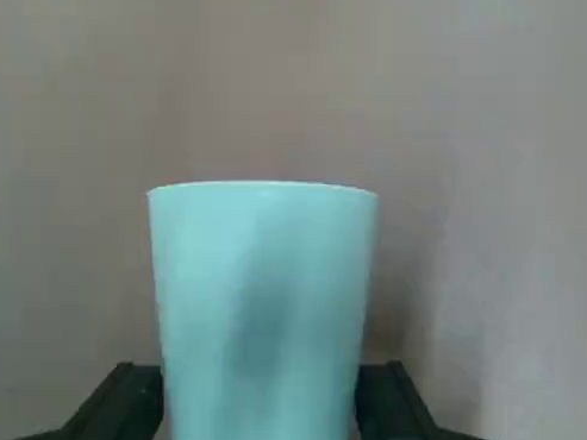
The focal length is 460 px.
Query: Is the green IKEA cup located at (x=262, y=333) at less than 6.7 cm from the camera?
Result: no
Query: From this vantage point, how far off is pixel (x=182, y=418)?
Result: around 12.9 cm
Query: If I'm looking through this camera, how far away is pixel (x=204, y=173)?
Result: around 19.8 cm
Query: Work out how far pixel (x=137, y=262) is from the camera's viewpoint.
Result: around 19.5 cm
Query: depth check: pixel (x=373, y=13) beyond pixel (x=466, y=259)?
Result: yes
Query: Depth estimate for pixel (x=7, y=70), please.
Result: around 22.8 cm
